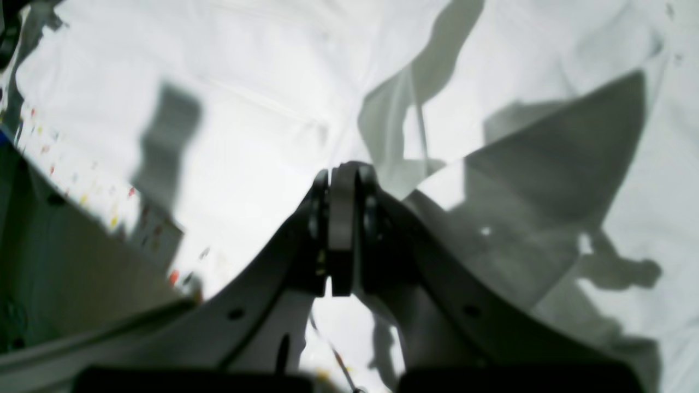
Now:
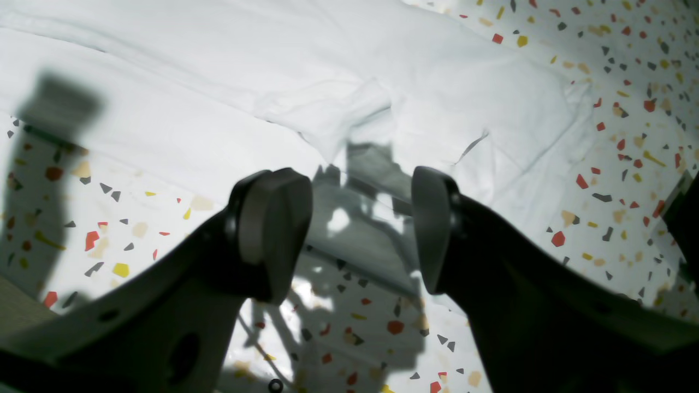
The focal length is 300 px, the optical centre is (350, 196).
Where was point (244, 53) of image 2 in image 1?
[329, 40]
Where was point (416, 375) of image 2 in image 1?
out of view
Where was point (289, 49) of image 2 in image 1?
[378, 27]
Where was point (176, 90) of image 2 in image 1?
[266, 88]
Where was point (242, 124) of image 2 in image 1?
[325, 118]
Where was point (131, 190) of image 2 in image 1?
[229, 187]
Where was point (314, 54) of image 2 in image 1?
[407, 28]
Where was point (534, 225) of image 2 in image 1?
out of view
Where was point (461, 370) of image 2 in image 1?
out of view
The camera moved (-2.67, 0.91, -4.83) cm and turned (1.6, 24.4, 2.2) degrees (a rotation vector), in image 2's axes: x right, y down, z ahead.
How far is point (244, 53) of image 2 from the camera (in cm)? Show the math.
In image 1: (329, 40)
Lens distortion: small
With the camera's turn undone = (329, 40) rotated by (-1.6, -24.4, -2.2) degrees = (182, 34)
Shift in x = 182 - 244 = -62 px
Pixels from centre = 182 - 350 = -168 px
Depth = (focal length * move right - pixels from centre * move ahead) / shift = (300 * (-2.67) - (-168) * (-4.83)) / (-62) = (-801 - 811.44) / (-62) = -1612.44 / (-62) = 26.0 cm
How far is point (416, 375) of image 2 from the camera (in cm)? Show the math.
In image 1: out of view, so can't triangulate
Estimated depth ≈ 25.3 cm
